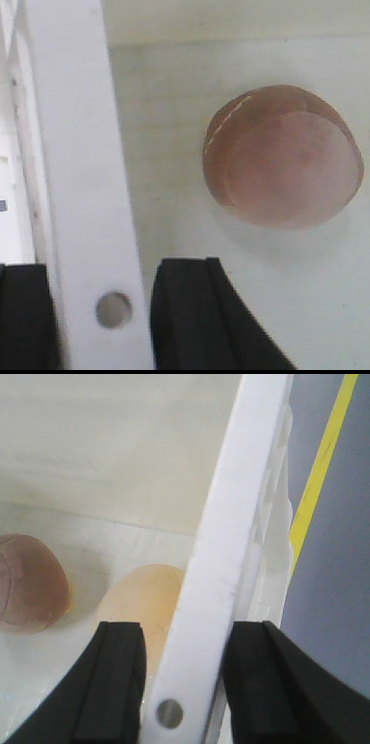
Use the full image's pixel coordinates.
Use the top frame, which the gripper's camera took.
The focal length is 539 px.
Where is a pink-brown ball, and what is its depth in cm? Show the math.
Pixel: (283, 154)
Edges: (203, 156), (360, 156)
Span in the image = 360 - 203 = 157 px
Actual span ~ 8.8 cm
Depth = focal length * actual span / span in the image = 539 * 8.8 / 157 = 30.2 cm
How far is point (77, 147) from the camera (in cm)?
8.9
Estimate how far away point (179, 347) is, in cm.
7.8
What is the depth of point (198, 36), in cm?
34.9
